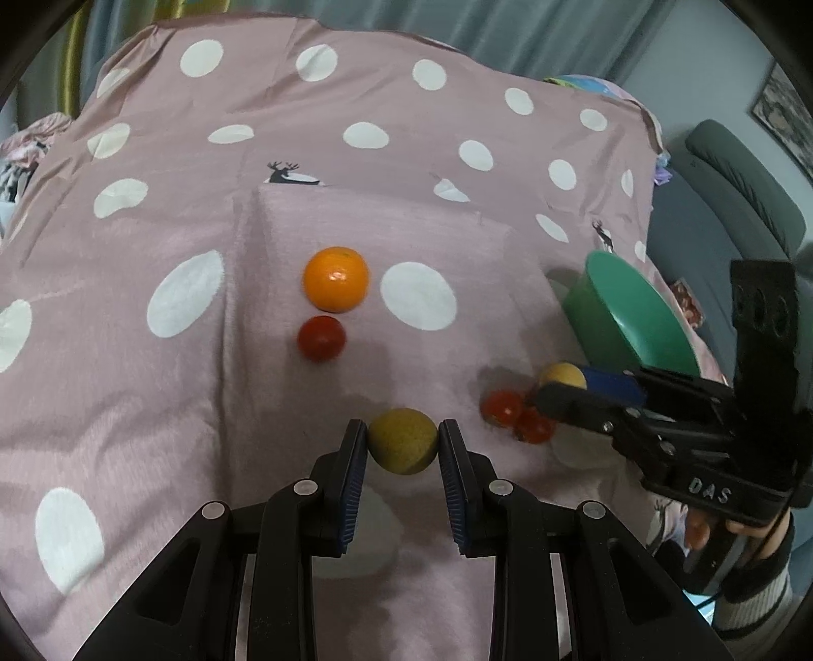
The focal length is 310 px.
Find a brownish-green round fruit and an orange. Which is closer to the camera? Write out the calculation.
Brownish-green round fruit: pixel (402, 441), depth ≈ 10.7 cm
Orange: pixel (337, 274), depth ≈ 19.7 cm
Compare the depths: 10.7 < 19.7
Closer to the camera: brownish-green round fruit
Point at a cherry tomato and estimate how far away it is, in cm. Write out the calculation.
Location: (323, 336)
Opposite edges: (298, 347), (343, 329)
Size in the image = √((343 − 298)² + (347 − 329)²) = 48 px
Actual size ≈ 3.0 cm
Distance from the camera = focal length × actual size ÷ size in the image = 310 × 3.0 ÷ 48 = 19.4 cm
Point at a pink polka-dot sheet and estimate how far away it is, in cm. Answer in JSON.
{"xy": [227, 150], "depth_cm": 29.2}
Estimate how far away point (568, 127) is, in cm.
48.3
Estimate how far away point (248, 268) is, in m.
0.189
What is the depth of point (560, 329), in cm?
25.8
